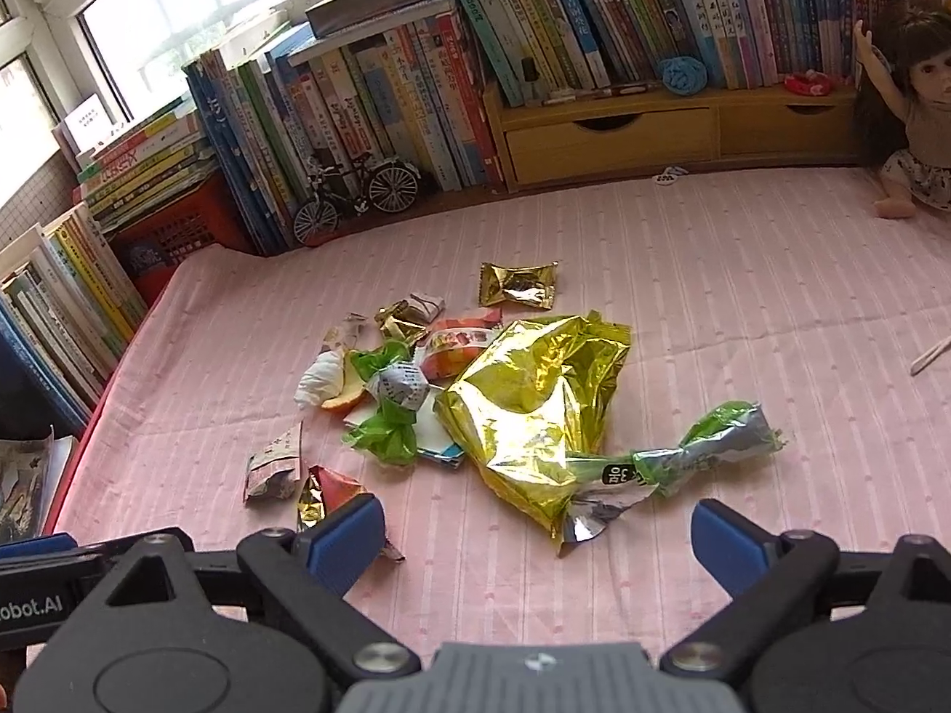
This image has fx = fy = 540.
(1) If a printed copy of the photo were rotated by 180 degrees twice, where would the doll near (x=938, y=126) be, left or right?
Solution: Right.
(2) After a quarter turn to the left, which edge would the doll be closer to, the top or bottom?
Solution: Top.
